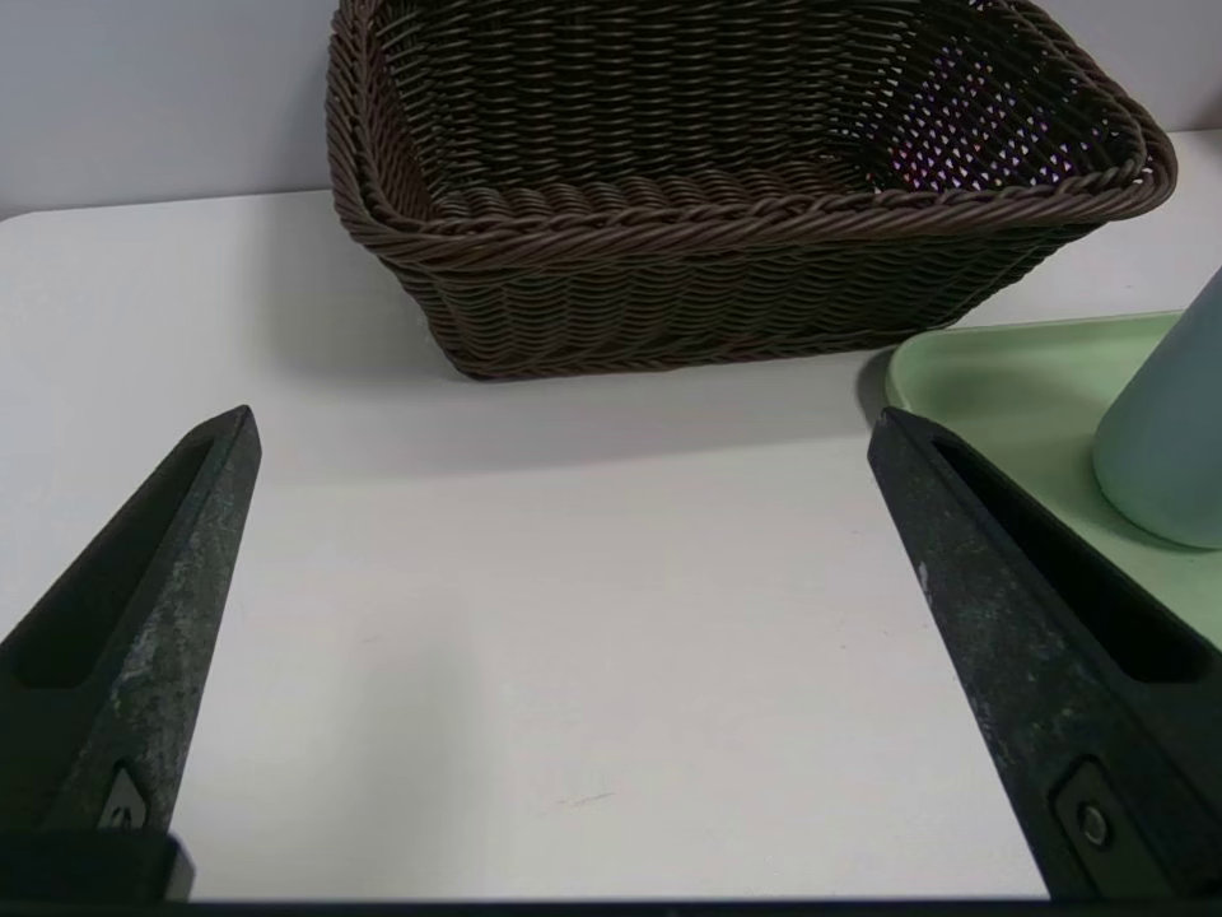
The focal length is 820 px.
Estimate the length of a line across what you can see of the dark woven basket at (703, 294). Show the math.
True span ≈ 28.1 cm
Opposite edges: (332, 190), (1174, 190)
Apparent span = 1174 − 332 = 842 px
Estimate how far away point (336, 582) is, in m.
0.295
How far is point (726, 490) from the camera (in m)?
0.315
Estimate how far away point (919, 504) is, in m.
0.108
